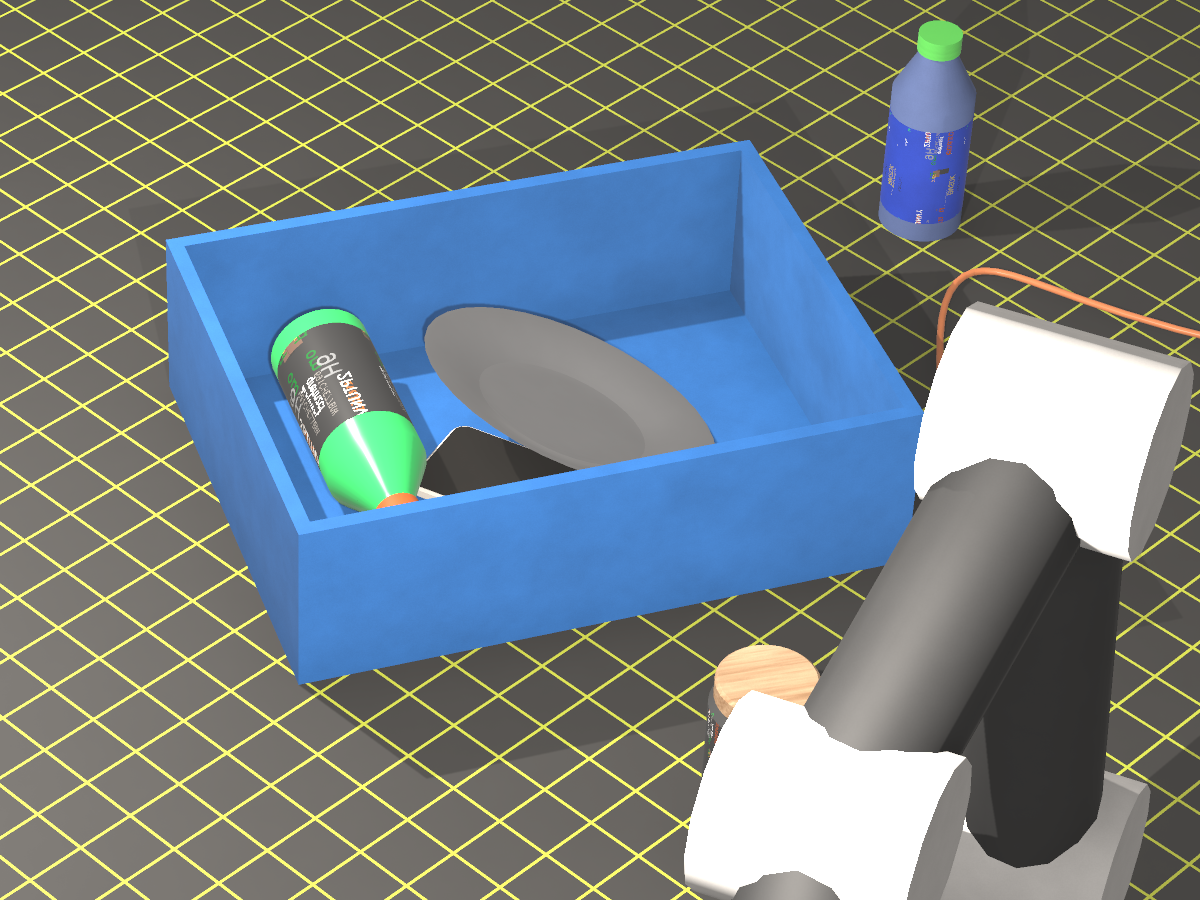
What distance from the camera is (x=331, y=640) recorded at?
255.3 centimetres

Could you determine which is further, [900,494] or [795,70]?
[795,70]

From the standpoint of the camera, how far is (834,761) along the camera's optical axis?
76.80 inches

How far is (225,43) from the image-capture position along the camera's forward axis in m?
3.089

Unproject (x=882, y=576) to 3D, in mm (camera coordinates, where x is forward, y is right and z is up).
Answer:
(2002, 133, -60)

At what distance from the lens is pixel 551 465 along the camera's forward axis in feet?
8.923

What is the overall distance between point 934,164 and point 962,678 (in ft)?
3.209

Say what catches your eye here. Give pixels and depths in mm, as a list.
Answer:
- bottle [349, 411]: 2665 mm

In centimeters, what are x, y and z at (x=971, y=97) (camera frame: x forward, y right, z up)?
(288.5, 25.3, 24.0)

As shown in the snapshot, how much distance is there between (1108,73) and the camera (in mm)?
3111

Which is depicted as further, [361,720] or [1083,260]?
[1083,260]

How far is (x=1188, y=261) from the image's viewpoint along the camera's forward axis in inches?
115.66

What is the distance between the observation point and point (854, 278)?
9.532ft

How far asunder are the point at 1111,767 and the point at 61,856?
62.7cm

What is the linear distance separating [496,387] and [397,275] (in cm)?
11.4

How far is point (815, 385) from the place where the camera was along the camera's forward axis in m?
2.755

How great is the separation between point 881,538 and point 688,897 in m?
0.322

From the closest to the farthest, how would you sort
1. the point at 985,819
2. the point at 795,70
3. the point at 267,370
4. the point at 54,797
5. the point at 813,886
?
the point at 813,886 < the point at 985,819 < the point at 54,797 < the point at 267,370 < the point at 795,70
